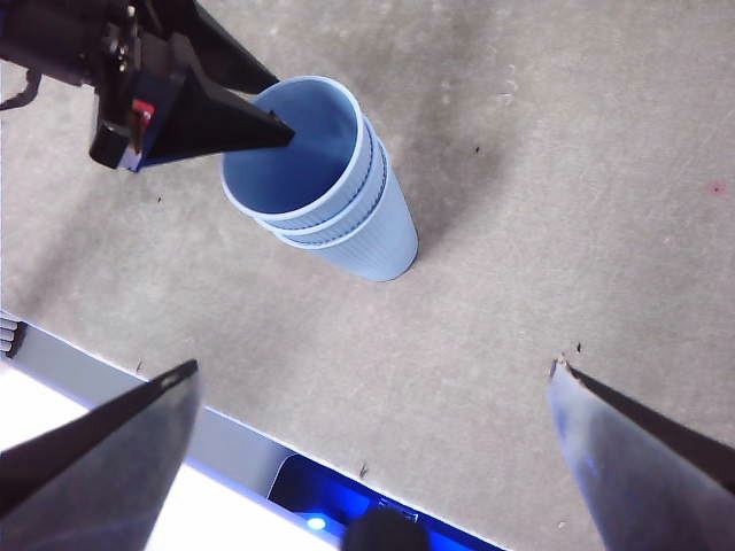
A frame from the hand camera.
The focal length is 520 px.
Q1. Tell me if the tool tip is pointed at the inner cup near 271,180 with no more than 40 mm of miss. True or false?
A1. False.

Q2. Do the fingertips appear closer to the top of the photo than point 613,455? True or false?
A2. True.

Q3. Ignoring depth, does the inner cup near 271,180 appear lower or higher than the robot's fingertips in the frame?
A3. Higher.

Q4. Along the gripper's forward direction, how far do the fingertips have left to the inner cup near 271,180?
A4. 181 mm.

